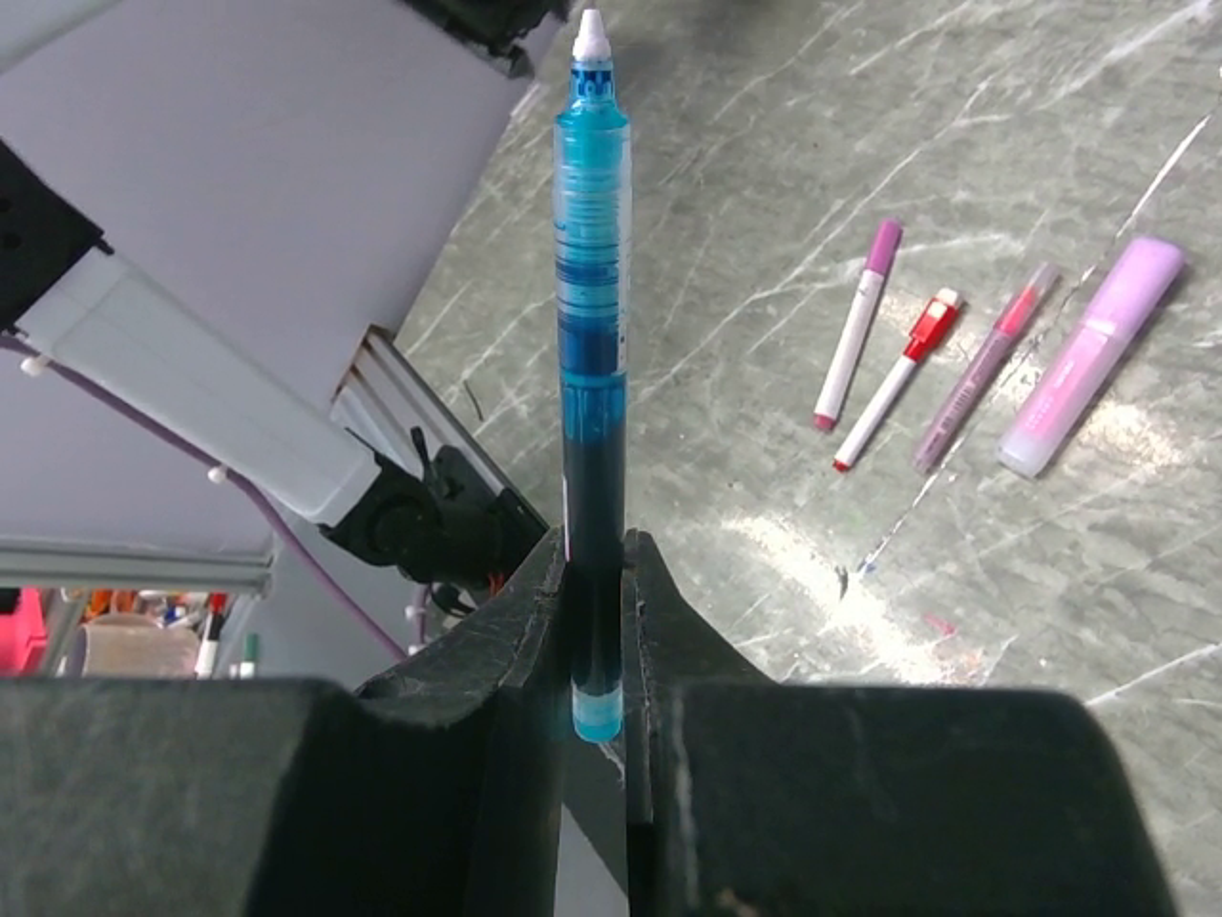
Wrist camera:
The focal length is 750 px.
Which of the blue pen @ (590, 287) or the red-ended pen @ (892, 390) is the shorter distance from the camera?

The blue pen

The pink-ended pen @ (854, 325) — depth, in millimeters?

423 millimeters

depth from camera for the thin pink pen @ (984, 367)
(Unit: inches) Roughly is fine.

15 inches

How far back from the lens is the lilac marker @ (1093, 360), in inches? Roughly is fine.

13 inches

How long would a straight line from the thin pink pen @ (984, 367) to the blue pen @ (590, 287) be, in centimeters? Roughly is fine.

33 centimeters

